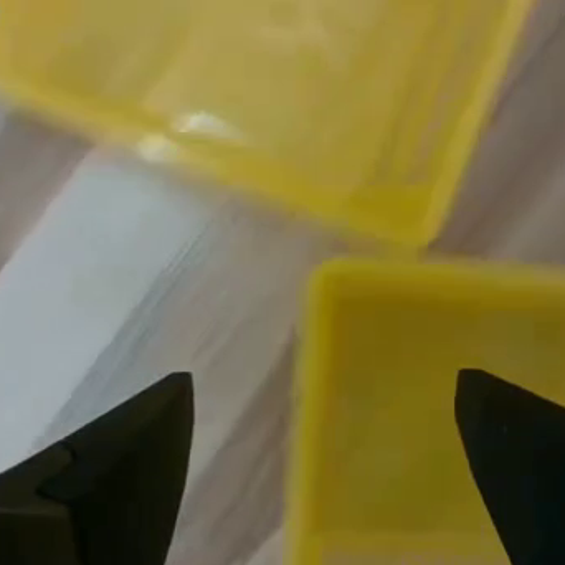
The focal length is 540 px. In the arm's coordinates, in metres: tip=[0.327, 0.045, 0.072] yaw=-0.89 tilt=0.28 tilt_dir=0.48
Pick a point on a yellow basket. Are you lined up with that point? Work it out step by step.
Yellow basket: at (314, 99)
Spot straight below the gripper: (289, 340)
Offset right in the picture ≈ 0.009 m
Offset up in the picture ≈ 0.083 m
Picture right, in the arm's axes = (cos(yaw), sin(yaw)) = (cos(-0.89), sin(-0.89)) = (0.629, -0.777)
Picture up, in the arm's axes = (-sin(yaw), cos(yaw)) = (0.777, 0.629)
Move = offset right * picture right + offset up * picture up = 0.009 * (0.629, -0.777) + 0.083 * (0.777, 0.629) = (0.070, 0.045) m
New position = tip + move = (0.327, 0.045) + (0.070, 0.045) = (0.397, 0.090) m
Length of the move = sqrt(0.070^2 + 0.045^2) = 0.083 m
Lined up (within 0.02 m)? 0.083 >= 0.02, so no
